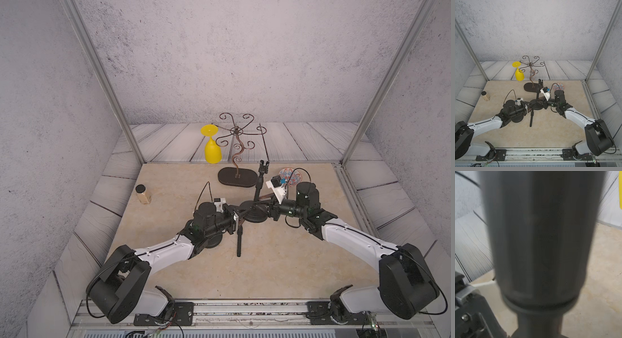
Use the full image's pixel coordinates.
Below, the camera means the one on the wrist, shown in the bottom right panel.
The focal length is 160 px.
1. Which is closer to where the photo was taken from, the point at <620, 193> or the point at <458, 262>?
point at <620, 193>
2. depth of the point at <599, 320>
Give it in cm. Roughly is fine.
33
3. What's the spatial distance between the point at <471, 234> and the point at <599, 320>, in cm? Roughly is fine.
53
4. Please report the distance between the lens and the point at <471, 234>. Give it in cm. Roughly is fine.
64
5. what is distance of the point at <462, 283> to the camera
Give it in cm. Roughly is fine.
16
